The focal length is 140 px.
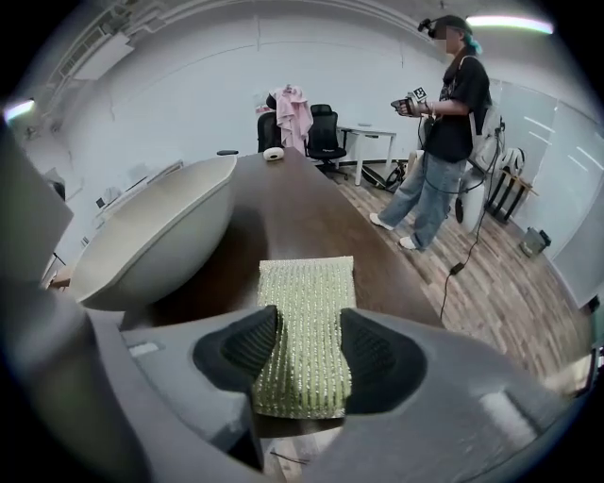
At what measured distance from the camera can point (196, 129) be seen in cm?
157.3

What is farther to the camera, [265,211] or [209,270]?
[265,211]

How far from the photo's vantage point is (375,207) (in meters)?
1.58

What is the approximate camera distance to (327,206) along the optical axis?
0.802ft

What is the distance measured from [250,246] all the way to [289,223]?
2.69 inches

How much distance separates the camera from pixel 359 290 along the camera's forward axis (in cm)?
13.5

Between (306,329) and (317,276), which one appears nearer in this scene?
(306,329)

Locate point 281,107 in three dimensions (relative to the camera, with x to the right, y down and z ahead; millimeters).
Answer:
(-151, -867, 745)

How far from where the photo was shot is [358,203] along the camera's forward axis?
1652mm

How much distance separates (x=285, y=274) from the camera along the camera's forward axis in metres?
0.15

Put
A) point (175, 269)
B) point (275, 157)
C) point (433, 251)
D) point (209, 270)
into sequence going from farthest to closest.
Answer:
point (433, 251) > point (275, 157) > point (209, 270) > point (175, 269)

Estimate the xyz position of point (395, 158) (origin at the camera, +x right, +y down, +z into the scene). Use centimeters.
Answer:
(214.8, -189.0, 277.9)

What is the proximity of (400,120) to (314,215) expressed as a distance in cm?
376.5

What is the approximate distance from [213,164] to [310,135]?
2.22 metres

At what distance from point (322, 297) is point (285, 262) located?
5.7 cm

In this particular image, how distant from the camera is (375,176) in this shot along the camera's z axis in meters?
1.90

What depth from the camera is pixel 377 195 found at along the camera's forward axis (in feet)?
5.74

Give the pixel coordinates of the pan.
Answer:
[150,236]
